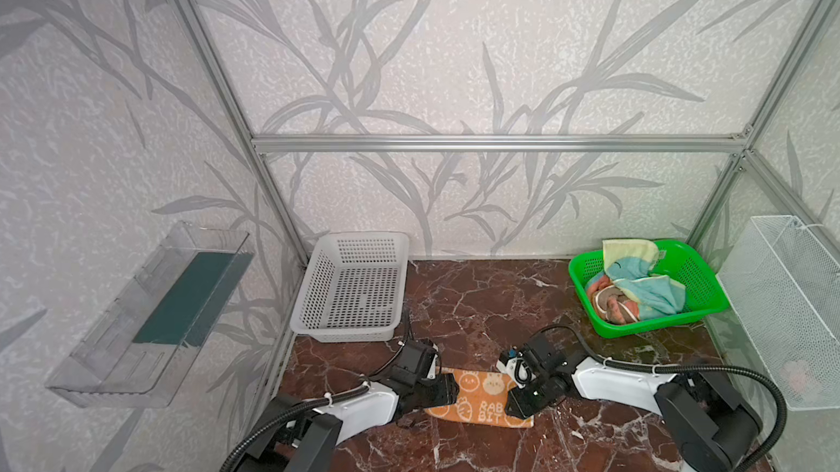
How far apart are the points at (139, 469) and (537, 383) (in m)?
0.716
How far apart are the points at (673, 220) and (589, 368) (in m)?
0.746
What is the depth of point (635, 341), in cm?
105.7
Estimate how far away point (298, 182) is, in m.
1.069
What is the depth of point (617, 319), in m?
1.044
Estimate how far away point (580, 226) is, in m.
1.203
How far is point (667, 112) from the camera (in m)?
0.937
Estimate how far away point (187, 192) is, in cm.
78.7
